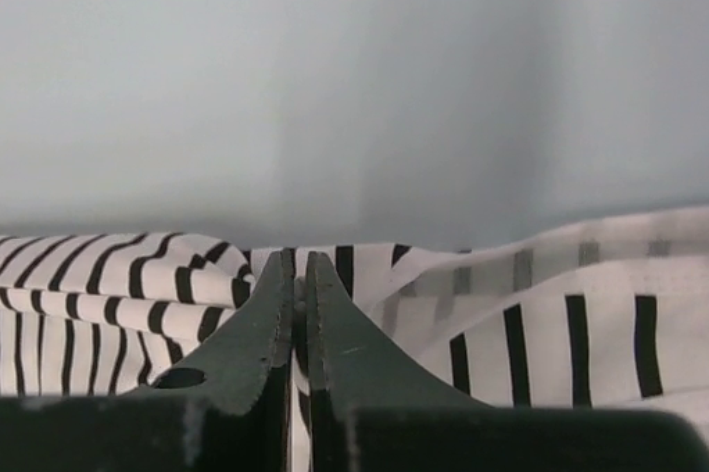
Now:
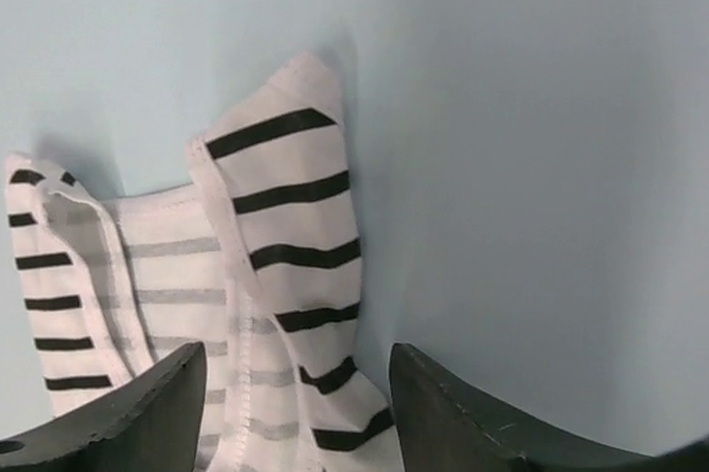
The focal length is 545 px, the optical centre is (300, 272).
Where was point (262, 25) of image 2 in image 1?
out of view
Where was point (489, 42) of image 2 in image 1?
out of view
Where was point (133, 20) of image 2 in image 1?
out of view
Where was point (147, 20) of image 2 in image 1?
out of view
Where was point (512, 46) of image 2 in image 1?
out of view
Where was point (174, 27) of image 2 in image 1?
out of view
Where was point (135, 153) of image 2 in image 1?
out of view
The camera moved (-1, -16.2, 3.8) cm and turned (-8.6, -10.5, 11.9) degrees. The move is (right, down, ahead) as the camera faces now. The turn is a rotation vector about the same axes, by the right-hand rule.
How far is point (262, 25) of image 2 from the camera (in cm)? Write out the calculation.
Same point in image 1: out of view, so can't triangulate
Depth by eye ≈ 16.9 cm
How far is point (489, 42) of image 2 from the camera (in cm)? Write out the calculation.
Same point in image 1: out of view, so can't triangulate
Depth by eye ≈ 13.2 cm
